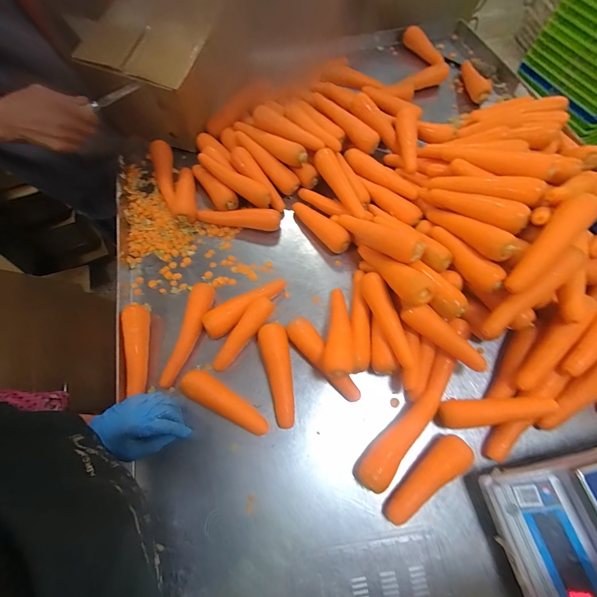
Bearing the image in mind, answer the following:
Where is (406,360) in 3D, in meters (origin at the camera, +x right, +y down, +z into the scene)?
(0.178, 0.102, 0.460)

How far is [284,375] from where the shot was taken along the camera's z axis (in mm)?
474

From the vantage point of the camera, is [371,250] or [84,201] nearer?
[371,250]

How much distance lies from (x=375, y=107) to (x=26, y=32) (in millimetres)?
688

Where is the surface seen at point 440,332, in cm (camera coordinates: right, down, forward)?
(23.6, 5.6, 46.3)

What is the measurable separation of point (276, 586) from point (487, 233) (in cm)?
64.2

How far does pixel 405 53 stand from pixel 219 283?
0.979 metres

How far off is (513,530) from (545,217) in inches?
18.19

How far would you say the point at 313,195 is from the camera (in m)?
0.641

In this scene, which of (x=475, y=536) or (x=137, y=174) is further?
(x=137, y=174)

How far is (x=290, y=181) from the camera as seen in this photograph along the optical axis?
640mm

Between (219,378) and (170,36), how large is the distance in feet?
2.392

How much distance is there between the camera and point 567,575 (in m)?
0.355

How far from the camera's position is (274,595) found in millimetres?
384

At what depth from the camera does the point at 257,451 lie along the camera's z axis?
45.9 cm

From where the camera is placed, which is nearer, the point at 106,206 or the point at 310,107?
the point at 310,107

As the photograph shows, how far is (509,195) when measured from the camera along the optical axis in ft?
1.644

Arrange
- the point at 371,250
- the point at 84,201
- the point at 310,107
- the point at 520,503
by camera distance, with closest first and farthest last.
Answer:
1. the point at 520,503
2. the point at 371,250
3. the point at 310,107
4. the point at 84,201

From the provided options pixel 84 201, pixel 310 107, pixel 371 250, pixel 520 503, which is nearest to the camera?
pixel 520 503

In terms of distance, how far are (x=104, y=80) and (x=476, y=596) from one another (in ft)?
3.847

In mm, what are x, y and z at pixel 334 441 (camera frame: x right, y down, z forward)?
(61, 241, 470)

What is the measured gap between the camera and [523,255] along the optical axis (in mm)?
452

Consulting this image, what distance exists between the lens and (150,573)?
253mm
